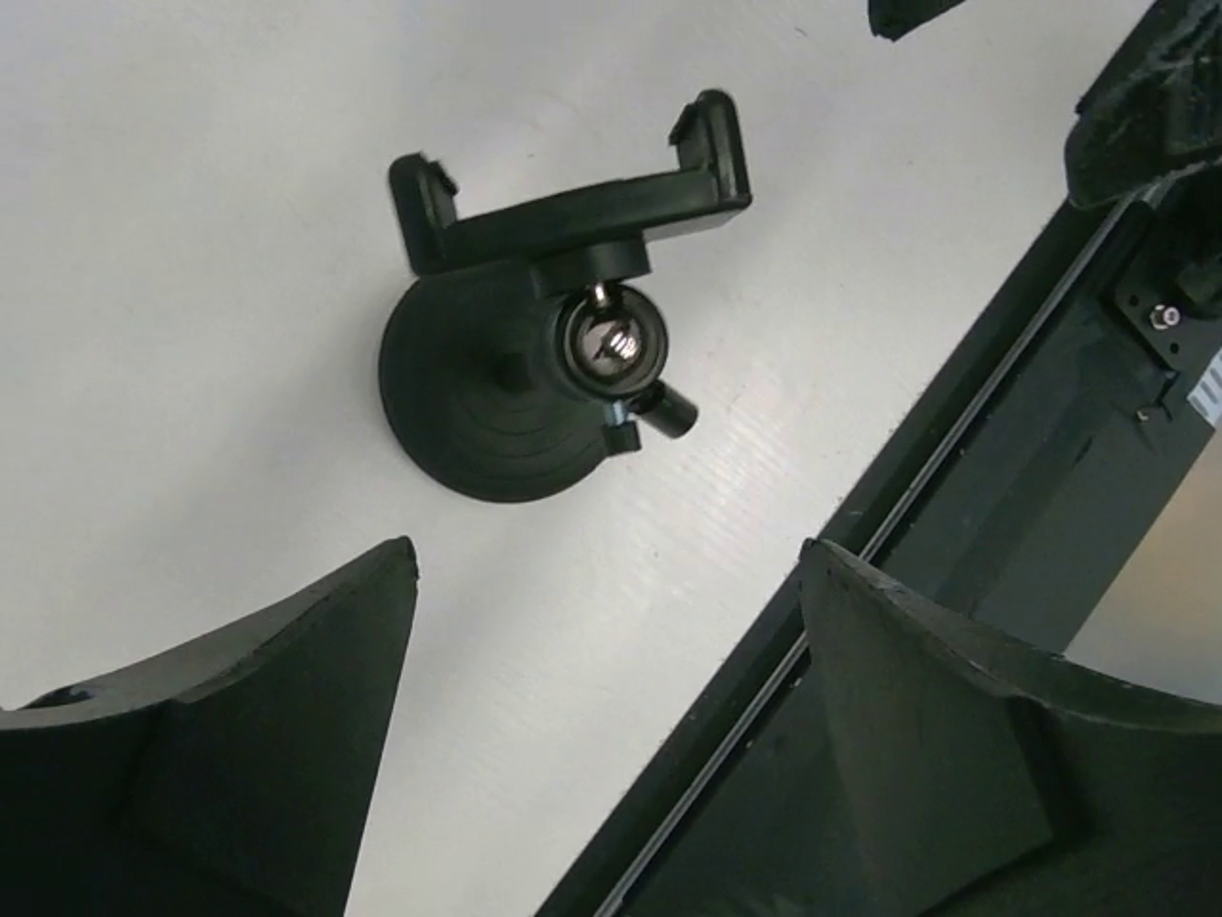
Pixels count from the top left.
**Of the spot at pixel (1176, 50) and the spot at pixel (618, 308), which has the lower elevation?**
spot at pixel (618, 308)

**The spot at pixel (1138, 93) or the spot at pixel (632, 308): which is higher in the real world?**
spot at pixel (1138, 93)

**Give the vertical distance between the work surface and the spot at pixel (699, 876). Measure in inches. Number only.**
0.0

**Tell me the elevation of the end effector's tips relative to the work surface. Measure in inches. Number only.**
7.7

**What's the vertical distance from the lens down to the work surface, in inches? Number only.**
13.4

